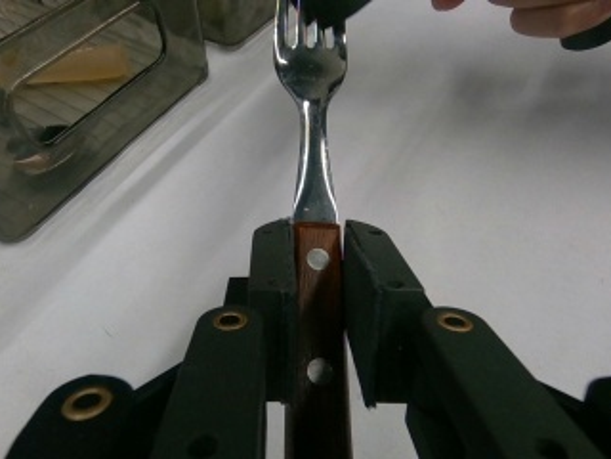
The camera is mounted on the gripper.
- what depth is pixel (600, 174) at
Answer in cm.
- That's 21.9 cm.
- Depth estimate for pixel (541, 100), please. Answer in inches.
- That's 9.9 in.
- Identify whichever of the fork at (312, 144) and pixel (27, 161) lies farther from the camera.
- Pixel (27, 161) is the more distant one.
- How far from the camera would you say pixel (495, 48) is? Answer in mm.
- Roughly 278 mm.
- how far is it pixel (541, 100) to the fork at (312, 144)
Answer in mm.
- I get 202 mm.
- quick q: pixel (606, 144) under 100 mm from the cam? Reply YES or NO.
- NO
